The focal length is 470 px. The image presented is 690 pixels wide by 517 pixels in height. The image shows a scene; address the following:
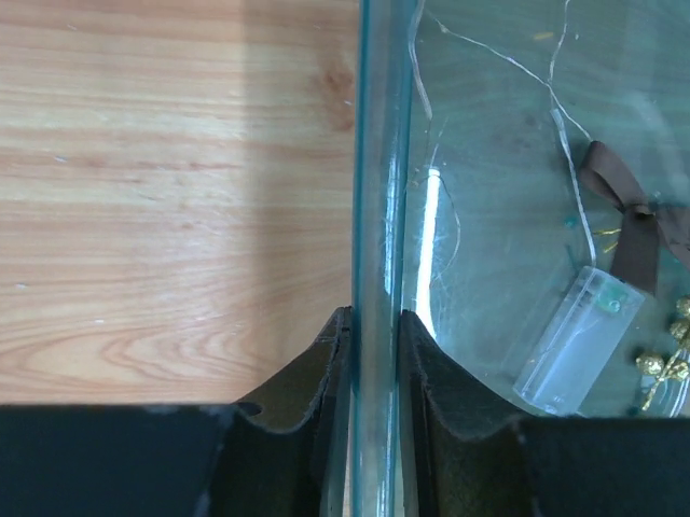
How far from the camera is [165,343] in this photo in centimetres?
21.4

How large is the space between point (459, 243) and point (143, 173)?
0.472 feet

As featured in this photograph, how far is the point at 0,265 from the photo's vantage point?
0.645 ft

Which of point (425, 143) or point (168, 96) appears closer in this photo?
point (168, 96)

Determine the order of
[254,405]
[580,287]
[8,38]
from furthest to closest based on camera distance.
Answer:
[580,287] > [8,38] > [254,405]

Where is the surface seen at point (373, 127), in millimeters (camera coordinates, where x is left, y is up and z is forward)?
(-13, 58, 206)

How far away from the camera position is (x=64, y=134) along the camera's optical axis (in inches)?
7.42

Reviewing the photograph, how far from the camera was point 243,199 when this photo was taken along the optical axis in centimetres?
20.5

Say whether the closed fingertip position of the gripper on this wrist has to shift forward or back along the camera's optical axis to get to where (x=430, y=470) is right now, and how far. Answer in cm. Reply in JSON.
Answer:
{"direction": "back", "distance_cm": 8.3}

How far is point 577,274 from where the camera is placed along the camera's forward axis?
0.236m

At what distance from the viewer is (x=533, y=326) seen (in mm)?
240

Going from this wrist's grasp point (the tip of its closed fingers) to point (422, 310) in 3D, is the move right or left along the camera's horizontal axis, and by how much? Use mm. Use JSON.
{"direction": "right", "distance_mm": 29}

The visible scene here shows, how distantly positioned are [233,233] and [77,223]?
6.1 centimetres

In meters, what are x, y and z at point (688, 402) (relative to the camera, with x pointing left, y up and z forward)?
(-0.218, -0.091, 0.276)

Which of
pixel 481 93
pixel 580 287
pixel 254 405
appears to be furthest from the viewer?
pixel 580 287

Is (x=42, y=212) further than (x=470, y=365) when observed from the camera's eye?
No

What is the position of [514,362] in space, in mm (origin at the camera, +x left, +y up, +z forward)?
(-92, -56, 244)

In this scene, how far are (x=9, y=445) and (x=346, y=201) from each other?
0.184 m

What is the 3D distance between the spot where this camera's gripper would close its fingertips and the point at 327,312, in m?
0.077

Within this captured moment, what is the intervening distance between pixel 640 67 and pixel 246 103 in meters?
0.189

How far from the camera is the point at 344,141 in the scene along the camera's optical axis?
205 millimetres

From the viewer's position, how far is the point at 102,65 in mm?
185

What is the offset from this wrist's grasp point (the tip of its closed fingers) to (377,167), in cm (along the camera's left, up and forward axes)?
(-0.5, 6.0, 6.1)

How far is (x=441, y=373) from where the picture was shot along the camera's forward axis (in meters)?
0.091

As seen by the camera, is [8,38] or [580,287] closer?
[8,38]

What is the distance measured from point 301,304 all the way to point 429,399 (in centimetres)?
14.7

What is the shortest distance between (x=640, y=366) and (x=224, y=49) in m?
0.274
